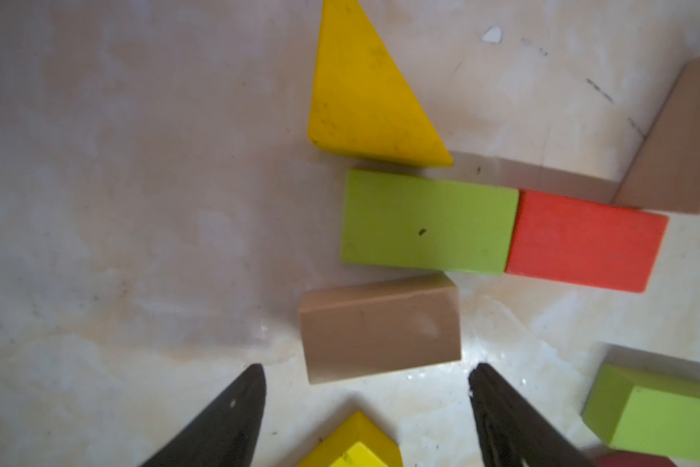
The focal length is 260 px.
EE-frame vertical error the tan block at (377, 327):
Up by 15 mm.
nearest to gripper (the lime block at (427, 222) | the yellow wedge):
The lime block.
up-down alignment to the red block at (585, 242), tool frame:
Up by 41 mm.
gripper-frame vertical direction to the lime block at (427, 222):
Up.
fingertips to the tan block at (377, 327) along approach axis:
9 mm.
